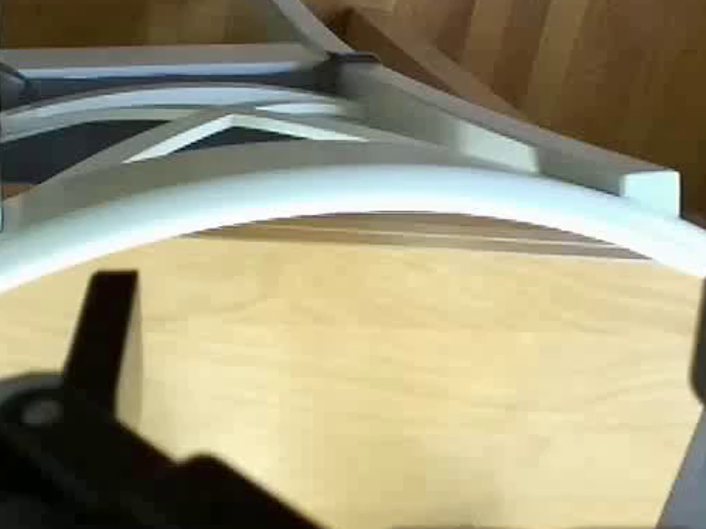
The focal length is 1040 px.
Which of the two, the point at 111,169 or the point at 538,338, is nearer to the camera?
the point at 111,169

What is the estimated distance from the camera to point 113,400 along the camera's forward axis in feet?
0.410

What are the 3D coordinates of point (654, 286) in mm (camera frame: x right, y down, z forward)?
(215, 14, 786)

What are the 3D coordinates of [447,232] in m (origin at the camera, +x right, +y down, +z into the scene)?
(0.064, -0.023, 0.734)

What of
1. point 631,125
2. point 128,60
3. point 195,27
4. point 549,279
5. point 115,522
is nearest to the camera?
point 115,522

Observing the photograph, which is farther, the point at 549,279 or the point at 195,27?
the point at 195,27

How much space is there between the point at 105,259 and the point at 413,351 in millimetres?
234

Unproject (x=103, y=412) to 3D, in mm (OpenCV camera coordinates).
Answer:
(-29, 17, 118)

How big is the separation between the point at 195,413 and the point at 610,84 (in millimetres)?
1091

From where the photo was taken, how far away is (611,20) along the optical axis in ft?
5.095

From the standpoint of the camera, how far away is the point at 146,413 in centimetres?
69.7

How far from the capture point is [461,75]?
1234 millimetres

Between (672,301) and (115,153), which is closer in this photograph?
(115,153)

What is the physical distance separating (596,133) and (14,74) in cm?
102.9

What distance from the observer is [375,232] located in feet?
2.309

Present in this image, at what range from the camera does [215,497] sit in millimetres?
95

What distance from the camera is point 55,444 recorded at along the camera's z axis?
0.108 metres

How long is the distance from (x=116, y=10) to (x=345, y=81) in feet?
1.630

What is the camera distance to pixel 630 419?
841mm

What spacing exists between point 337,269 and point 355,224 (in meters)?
0.034

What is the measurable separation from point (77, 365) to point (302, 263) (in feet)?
1.823

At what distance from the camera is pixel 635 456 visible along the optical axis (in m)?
0.862

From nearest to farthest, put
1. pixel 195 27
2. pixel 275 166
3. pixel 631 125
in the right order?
pixel 275 166 < pixel 195 27 < pixel 631 125
